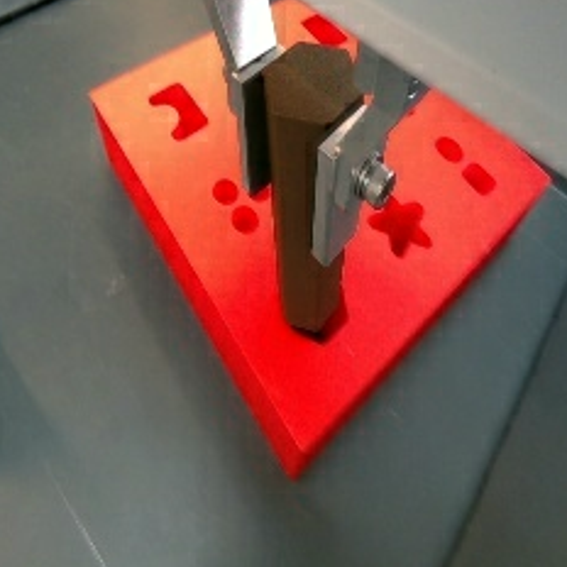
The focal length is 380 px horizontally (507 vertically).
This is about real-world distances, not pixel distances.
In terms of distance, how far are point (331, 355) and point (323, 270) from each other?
41mm

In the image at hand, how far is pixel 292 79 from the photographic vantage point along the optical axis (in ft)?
0.433

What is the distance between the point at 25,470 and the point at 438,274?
0.801 ft

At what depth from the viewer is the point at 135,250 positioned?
26.9cm

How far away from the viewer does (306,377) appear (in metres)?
0.188

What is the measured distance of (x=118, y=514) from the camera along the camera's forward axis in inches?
7.89

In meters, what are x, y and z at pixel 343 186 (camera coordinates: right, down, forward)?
(0.019, -0.023, 0.122)

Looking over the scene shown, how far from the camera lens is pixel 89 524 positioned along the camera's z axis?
0.197 metres

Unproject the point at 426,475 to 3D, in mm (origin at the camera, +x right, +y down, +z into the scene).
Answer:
(83, 84, 223)

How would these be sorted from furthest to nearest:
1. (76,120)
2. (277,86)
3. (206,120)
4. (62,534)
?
(76,120)
(206,120)
(62,534)
(277,86)

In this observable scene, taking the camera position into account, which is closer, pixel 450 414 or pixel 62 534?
pixel 62 534

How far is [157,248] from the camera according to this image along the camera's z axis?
0.888 ft

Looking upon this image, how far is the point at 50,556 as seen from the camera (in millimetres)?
190

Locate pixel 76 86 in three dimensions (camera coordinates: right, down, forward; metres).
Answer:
(-0.184, -0.131, 0.333)

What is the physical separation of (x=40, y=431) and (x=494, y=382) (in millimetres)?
280

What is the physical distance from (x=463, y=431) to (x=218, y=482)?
0.149m

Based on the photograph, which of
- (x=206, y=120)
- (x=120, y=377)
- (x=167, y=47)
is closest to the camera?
(x=120, y=377)

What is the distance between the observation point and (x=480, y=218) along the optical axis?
0.791 ft

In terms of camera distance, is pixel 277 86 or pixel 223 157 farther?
pixel 223 157

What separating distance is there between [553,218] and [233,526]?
30.8 cm

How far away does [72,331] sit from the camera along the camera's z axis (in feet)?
0.787

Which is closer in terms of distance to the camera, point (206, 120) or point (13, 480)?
point (13, 480)

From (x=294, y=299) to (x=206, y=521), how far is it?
102 mm
